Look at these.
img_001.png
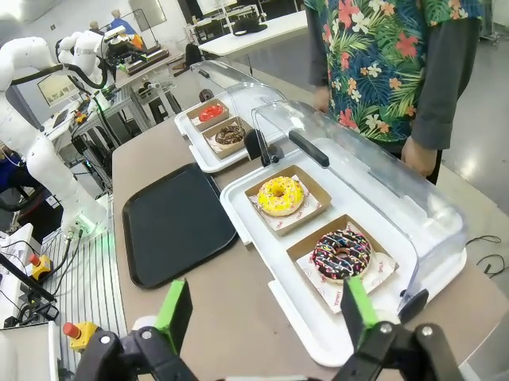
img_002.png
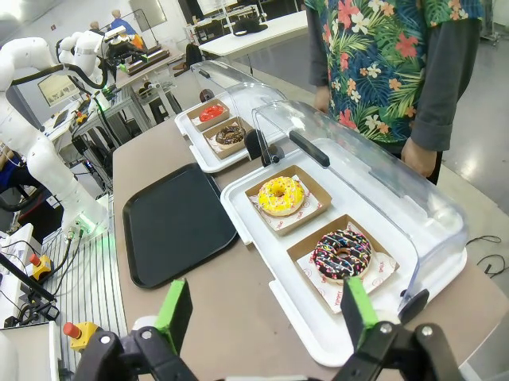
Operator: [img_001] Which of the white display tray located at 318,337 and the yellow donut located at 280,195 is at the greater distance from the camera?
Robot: The yellow donut sits farther back.
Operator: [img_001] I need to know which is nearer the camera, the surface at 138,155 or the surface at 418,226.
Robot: The surface at 418,226 is closer.
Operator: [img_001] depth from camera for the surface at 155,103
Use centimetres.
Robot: Its depth is about 241.7 centimetres.
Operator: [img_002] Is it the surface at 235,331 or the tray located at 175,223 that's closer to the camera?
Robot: The surface at 235,331.
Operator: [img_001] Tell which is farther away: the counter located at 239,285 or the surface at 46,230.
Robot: The surface at 46,230 is further away.
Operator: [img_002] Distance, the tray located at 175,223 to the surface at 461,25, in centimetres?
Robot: That's roughly 72.6 centimetres.
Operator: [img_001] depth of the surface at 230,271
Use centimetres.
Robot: 52.0 centimetres, roughly.
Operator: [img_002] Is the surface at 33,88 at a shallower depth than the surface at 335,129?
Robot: no
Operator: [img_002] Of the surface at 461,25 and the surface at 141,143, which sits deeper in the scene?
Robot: The surface at 141,143 is farther.
